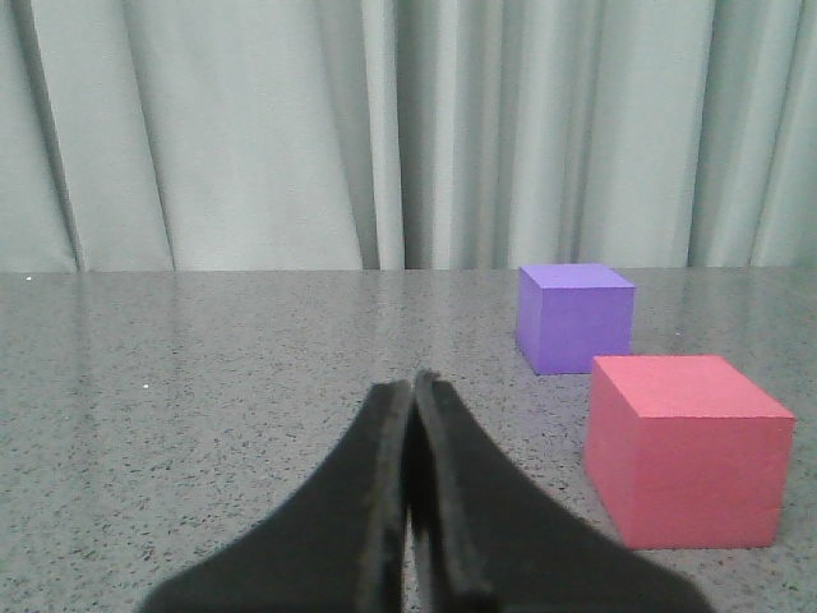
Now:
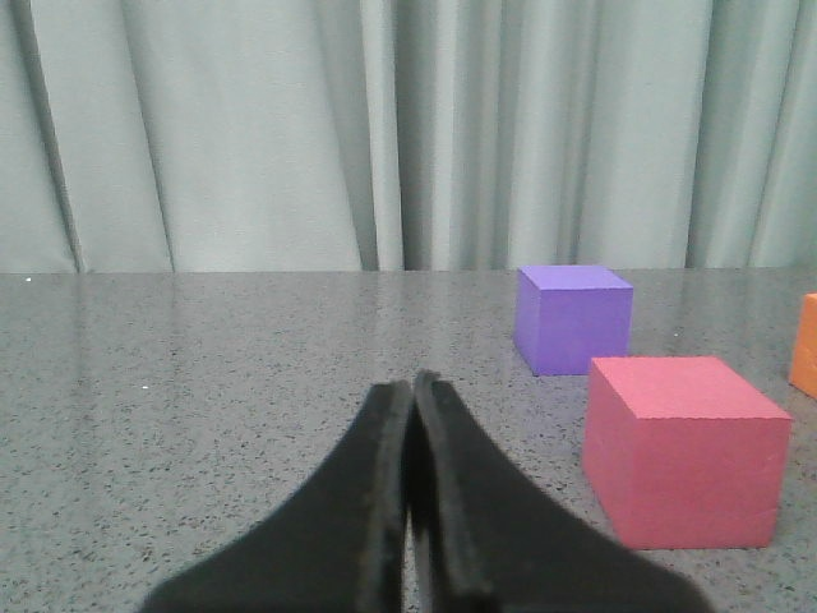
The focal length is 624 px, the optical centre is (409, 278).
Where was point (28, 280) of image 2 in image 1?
[29, 279]
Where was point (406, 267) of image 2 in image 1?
[407, 266]
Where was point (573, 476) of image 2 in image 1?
[576, 476]
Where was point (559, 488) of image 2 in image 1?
[561, 487]
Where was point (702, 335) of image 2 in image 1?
[704, 334]
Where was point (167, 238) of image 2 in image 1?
[168, 237]
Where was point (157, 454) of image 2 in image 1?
[158, 452]
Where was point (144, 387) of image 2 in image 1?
[145, 386]
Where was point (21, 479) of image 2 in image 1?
[22, 478]
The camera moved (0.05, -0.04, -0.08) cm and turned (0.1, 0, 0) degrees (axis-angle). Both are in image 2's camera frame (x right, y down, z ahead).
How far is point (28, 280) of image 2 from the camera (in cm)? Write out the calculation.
Same point in image 1: (29, 279)
Lens distortion: small
Without the rotation = (29, 279) rotated by (-0.1, 0, 0) degrees = (29, 280)
Disparity in x = 29 − 28 = 1 px, too small to triangulate
Estimated depth ≈ 62.9 cm
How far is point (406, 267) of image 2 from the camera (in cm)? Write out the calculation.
Same point in image 1: (407, 266)
Lens distortion: small
Without the rotation = (407, 266) rotated by (-0.1, 0, 0) degrees = (407, 267)
Disparity in x = 407 − 406 = 1 px, too small to triangulate
Estimated depth ≈ 68.6 cm
